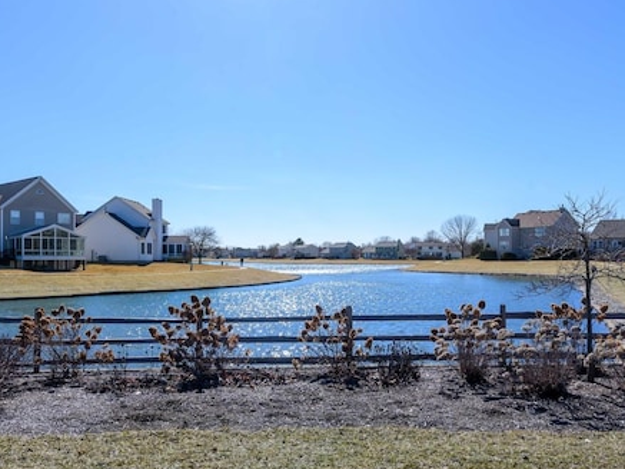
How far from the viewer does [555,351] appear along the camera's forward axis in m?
8.66

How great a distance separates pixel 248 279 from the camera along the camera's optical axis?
5435 centimetres

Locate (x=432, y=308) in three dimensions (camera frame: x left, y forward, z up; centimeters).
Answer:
(-586, 2817, -359)

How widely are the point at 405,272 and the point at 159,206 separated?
3165 centimetres

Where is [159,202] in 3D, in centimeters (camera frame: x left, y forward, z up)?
(1852, 7202, 390)

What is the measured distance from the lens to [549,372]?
806cm

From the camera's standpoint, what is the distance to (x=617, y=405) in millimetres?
7684

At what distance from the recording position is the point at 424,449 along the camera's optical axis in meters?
5.77

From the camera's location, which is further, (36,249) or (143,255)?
(143,255)

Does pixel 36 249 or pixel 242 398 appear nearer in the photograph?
pixel 242 398

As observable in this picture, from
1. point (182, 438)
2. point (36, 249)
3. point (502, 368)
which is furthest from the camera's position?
point (36, 249)

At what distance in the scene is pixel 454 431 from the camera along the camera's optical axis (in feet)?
21.6

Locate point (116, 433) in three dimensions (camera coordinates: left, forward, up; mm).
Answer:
(2130, 6499, -2178)

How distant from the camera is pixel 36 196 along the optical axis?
57.7 meters

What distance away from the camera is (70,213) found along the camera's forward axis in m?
60.2

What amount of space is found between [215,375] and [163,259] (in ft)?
226

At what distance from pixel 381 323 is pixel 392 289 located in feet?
76.8

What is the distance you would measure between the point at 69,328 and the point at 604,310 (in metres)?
9.28

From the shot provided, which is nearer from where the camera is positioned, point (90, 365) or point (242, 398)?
point (242, 398)

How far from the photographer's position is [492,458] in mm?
5490

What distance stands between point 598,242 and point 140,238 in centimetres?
6026

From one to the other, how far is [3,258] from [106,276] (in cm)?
1444

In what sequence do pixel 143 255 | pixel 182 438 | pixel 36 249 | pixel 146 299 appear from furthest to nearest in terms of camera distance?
pixel 143 255, pixel 36 249, pixel 146 299, pixel 182 438
